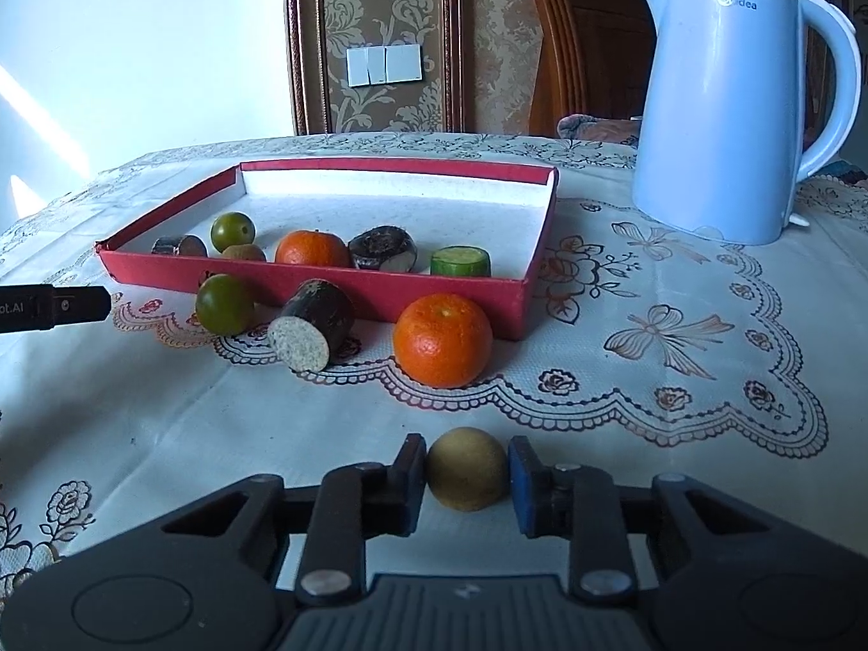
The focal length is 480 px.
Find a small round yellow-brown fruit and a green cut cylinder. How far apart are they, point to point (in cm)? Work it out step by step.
Small round yellow-brown fruit: at (468, 468), depth ≈ 13.1 cm
Green cut cylinder: at (459, 260), depth ≈ 24.1 cm
Offset in the image plane ≈ 7.4 cm
Depth offset = 24.1 - 13.1 = 11.0 cm
Distance = sqrt(offset in the image plane^2 + depth offset^2) = sqrt(7.4^2 + 11.0^2) = 13.3 cm
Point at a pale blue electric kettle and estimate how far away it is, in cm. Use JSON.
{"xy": [724, 116], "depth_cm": 30.7}
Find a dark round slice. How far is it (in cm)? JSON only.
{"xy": [383, 249], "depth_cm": 26.7}
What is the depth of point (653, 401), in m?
0.20
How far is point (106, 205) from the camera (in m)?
0.48
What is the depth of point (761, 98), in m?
0.29
